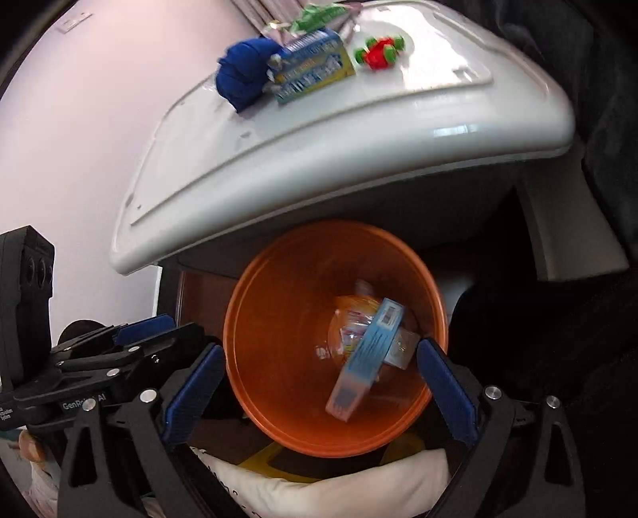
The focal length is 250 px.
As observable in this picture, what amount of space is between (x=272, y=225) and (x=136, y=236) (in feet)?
0.686

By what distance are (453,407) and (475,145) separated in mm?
148

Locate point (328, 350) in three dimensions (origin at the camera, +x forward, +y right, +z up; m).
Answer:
(0.379, 0.012, -0.122)

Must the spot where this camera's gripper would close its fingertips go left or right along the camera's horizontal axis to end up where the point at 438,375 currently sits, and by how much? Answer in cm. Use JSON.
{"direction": "right", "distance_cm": 4.7}

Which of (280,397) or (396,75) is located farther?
(280,397)

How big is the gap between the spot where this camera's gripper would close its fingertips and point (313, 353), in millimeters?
262

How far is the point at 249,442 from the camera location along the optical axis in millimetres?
498

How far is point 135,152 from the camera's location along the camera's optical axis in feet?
1.817

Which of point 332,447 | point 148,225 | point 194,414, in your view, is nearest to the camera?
point 194,414

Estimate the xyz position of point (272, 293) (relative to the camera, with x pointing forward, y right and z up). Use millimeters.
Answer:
(301, -61, -22)

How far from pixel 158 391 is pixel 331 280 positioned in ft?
0.968

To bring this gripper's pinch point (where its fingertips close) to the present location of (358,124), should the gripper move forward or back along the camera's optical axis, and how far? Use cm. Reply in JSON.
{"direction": "forward", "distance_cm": 2.7}

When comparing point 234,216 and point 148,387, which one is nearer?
point 148,387

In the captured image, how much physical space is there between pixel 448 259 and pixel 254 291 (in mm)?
365

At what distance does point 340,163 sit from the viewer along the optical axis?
0.152 metres

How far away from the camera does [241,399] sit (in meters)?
0.246

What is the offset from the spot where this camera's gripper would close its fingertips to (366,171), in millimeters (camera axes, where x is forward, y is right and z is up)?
(18, 28, 104)

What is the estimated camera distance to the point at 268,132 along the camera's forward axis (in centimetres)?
19.8

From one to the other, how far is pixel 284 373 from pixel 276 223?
20.6 centimetres

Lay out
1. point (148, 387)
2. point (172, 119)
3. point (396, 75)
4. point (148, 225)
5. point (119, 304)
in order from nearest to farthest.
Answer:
point (148, 387) → point (396, 75) → point (148, 225) → point (172, 119) → point (119, 304)

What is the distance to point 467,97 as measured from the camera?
0.124 metres

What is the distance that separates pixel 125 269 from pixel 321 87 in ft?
1.191

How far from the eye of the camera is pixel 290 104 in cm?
19.9

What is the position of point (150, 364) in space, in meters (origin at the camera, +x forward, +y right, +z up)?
(0.099, -0.090, -0.047)

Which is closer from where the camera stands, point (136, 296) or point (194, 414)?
point (194, 414)

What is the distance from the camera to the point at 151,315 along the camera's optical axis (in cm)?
63.9

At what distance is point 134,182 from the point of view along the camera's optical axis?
0.343 meters
